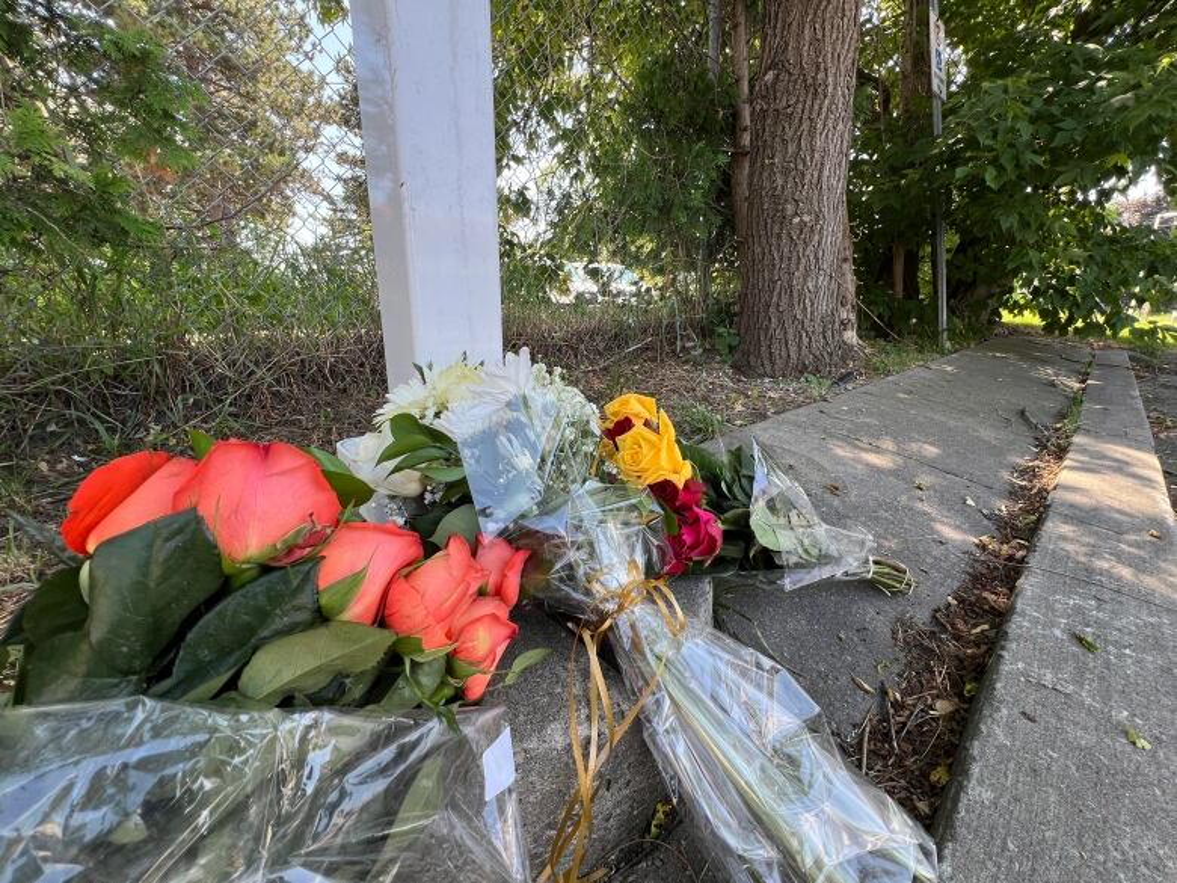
need distance the cellophane flower wrap located at x=687, y=669 to the flower bouquet on curb located at x=785, y=526
Options: 103 millimetres | 146 millimetres | 73 millimetres | 207 millimetres
207 millimetres
need distance the raffia ribbon located at x=611, y=728 to the white price tag located at x=498, y=766
Options: 43 millimetres | 80 millimetres
80 millimetres
need distance the spot at pixel x=1121, y=741 to the spot at pixel x=3, y=18
Options: 1098 millimetres | 585 millimetres | 2060 millimetres | 312 millimetres
1098 millimetres
need distance the spot at pixel x=296, y=606 to the spot at pixel x=239, y=753
Options: 62 millimetres | 147 millimetres | 95 millimetres | 40 millimetres
62 millimetres
Depth estimate for the flower bouquet on curb located at x=785, y=526, please.
Options: 1694 millimetres | 1029 millimetres | 2789 millimetres | 625 millimetres
625 millimetres
